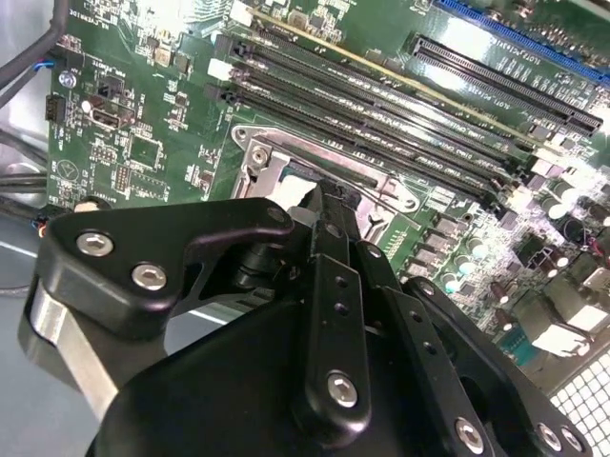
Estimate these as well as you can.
(1) The point at (x=471, y=64) and the point at (x=505, y=285): which is further from the camera?
Solution: The point at (x=505, y=285).
(2) Looking at this photo, what's the depth of the point at (x=428, y=210)? Give it in centimeters.
Solution: 20.0 centimetres.
(3) Where along the depth axis is the point at (x=580, y=404), counting from the camera? Give it in centimeters.
Solution: 19.2 centimetres.
